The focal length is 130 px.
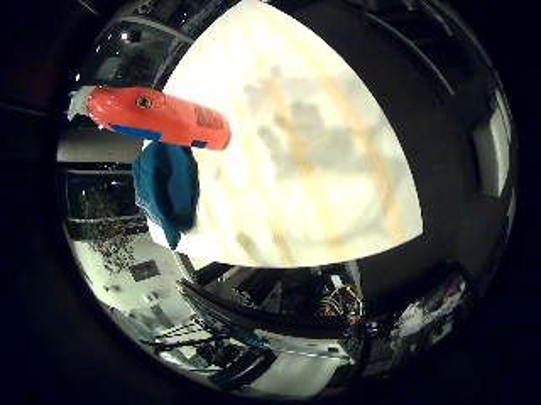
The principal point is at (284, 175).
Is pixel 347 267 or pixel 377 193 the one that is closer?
pixel 377 193

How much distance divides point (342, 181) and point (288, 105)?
10.9 cm

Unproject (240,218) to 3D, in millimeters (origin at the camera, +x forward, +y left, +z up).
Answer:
(174, 69, -75)

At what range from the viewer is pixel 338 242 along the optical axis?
0.119 metres

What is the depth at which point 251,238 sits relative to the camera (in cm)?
16.6

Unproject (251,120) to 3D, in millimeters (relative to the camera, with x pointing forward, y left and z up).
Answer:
(171, 52, 67)

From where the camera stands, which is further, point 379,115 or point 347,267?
point 347,267

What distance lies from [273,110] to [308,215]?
13.5cm

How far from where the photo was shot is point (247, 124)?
0.174 meters

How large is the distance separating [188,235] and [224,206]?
0.198 metres

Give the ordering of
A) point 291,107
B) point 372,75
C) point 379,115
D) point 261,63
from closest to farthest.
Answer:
point 379,115 < point 291,107 < point 261,63 < point 372,75

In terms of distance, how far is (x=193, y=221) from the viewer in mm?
235

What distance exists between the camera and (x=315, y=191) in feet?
0.434

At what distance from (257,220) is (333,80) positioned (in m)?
0.200

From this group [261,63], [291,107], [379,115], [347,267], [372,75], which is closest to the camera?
[379,115]

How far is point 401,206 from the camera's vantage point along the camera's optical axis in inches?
3.74

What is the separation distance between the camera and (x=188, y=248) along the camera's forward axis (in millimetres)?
258

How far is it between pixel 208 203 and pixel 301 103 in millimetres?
225

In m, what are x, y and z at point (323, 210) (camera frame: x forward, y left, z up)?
(0.128, -0.038, -0.045)

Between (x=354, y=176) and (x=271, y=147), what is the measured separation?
10.0 centimetres

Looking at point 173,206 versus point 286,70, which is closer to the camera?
point 286,70

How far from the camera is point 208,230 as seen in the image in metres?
0.210

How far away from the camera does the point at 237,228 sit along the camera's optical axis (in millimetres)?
177
